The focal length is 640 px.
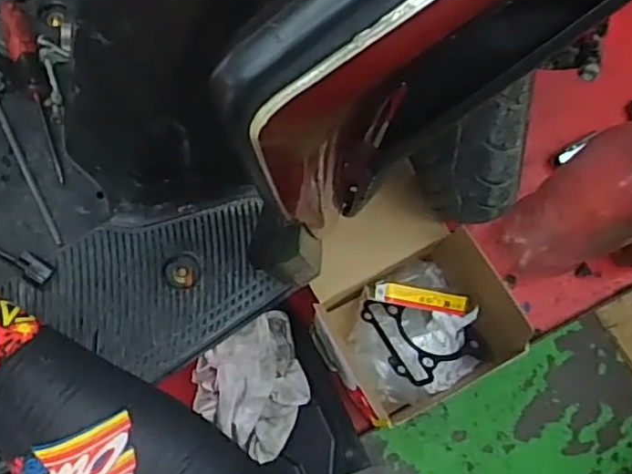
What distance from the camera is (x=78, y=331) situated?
451 mm

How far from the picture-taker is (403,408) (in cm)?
67.1

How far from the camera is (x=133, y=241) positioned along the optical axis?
19.12 inches

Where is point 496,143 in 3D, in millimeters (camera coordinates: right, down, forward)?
(126, -66, 477)

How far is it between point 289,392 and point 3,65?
15.77 inches

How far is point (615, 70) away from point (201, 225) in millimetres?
677

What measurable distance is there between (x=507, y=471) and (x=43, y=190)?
1227 mm

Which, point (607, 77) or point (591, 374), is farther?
point (591, 374)

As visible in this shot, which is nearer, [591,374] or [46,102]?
[46,102]

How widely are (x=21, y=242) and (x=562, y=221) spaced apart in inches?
19.54

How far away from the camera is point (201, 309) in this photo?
47.9 cm

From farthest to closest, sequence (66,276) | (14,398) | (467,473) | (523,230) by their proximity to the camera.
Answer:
(467,473) → (523,230) → (66,276) → (14,398)

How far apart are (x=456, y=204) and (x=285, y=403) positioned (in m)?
0.256

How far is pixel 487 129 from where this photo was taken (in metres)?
0.464

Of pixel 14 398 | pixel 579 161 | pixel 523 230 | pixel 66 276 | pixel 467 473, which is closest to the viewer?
pixel 14 398

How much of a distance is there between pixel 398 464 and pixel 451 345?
78.2cm

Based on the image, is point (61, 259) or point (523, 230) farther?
point (523, 230)

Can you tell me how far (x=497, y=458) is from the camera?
1.396 m

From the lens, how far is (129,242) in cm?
48.4

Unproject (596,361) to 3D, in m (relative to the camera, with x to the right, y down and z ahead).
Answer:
(0.589, 0.266, 1.457)

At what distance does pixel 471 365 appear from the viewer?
694 millimetres

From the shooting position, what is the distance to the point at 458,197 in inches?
20.81

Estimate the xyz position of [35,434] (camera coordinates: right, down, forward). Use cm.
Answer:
(-15.6, 11.0, 33.8)
